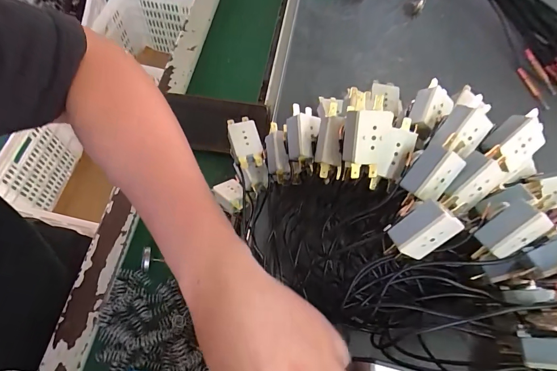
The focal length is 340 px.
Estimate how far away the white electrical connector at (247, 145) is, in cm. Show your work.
Edges: (245, 116), (256, 165)
Actual size ≈ 5.0 cm
Size in pixels = sqrt((256 - 245)^2 + (165 - 116)^2) = 50 px
Depth = focal length * actual size / size in pixels = 340 * 5.0 / 50 = 34.0 cm
